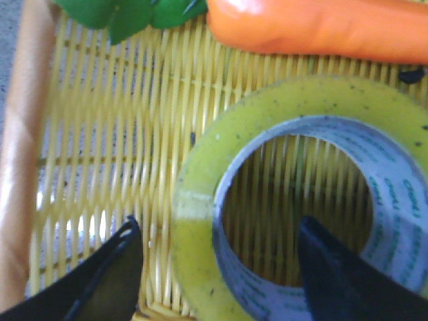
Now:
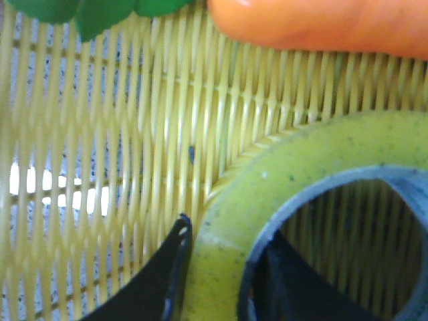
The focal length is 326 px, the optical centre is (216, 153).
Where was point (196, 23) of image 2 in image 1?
[197, 35]
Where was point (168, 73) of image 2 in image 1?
[175, 74]
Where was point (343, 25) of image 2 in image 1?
[308, 33]
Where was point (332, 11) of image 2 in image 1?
[298, 22]
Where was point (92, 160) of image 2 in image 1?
[115, 138]
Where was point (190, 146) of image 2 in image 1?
[192, 133]
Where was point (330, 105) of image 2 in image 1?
hidden
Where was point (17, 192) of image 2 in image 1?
[61, 153]
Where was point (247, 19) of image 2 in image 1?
[236, 29]
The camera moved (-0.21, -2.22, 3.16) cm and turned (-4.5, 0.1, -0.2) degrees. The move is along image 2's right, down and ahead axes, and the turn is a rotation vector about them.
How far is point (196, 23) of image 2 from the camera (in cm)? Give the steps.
Match in image 1: (197, 35)
Lens distortion: small
Without the rotation = (197, 35) rotated by (4.5, -0.1, 0.2) degrees = (196, 5)
Parallax in y = 5 − 23 = -18 px
Pixels from centre = 5 − 153 = -148 px
Depth = (focal length × move down − pixels from centre × move ahead) ÷ parallax = (326 × (-2.22) − (-148) × 3.16) ÷ (-18) = (-723.72 − (-467.68)) ÷ (-18) = -256.04 ÷ (-18) = 14.2 cm
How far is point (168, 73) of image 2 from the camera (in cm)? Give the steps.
Match in image 1: (175, 74)
Lens distortion: small
Without the rotation = (175, 74) rotated by (4.5, -0.1, 0.2) degrees = (174, 46)
Parallax in y = 46 − 73 = -27 px
Pixels from centre = 46 − 153 = -107 px
Depth = (focal length × move down − pixels from centre × move ahead) ÷ parallax = (326 × (-2.22) − (-107) × 3.16) ÷ (-27) = (-723.72 − (-338.12)) ÷ (-27) = -385.6 ÷ (-27) = 14.3 cm
